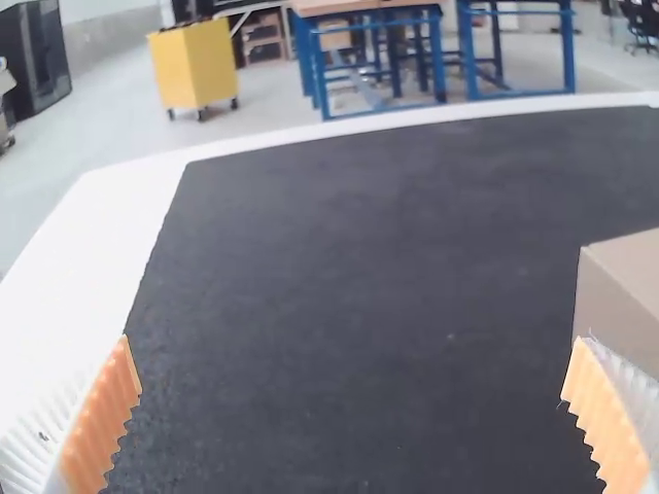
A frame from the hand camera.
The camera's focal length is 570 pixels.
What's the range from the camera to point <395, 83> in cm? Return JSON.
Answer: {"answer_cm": 404.7}
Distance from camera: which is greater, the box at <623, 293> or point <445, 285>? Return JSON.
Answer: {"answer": "point <445, 285>"}
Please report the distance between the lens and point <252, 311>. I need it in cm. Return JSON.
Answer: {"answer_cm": 51.1}
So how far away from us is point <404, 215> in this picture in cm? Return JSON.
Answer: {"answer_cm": 65.9}
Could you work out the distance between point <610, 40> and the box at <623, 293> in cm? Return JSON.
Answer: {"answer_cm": 776.2}
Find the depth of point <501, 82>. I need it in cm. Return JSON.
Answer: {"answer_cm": 404.6}
